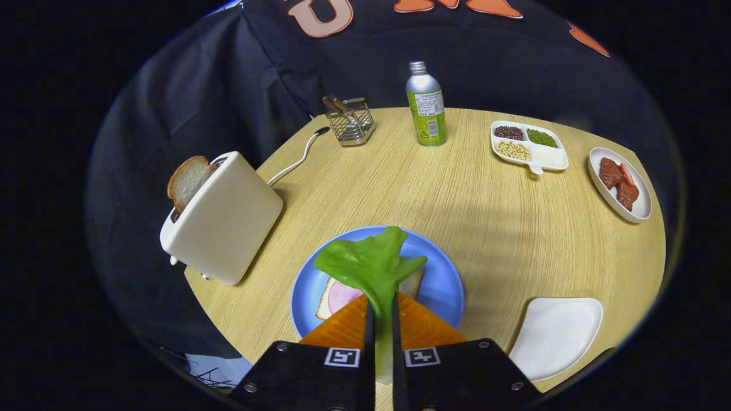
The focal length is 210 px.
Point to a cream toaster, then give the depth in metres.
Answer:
(225, 218), 0.269 metres

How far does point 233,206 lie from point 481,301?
376 millimetres

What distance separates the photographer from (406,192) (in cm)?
32.9

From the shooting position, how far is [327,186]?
0.411m

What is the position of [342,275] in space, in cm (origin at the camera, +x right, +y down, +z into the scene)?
(-1.8, 6.0, 14.6)

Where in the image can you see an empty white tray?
(557, 335)

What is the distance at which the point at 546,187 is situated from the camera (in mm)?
231

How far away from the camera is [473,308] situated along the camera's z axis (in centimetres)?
17.9

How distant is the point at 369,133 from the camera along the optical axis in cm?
48.5

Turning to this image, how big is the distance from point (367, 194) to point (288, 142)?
0.477 m

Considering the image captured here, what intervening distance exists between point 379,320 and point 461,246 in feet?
0.555

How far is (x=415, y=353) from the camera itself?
0.201ft

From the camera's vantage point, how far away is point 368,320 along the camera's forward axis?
10.2cm

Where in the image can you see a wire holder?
[351, 123]

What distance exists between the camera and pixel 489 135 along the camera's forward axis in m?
0.352

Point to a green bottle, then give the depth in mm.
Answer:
(427, 106), 306 mm

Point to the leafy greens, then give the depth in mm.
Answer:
(371, 266), 152 mm

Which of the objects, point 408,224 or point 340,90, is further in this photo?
point 340,90

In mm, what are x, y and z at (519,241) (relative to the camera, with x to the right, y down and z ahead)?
(195, 52, 206)

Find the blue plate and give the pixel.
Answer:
(444, 285)

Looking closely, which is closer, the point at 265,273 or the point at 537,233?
the point at 537,233

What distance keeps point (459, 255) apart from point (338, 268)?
6.23 inches

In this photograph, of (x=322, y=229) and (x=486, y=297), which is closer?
(x=486, y=297)
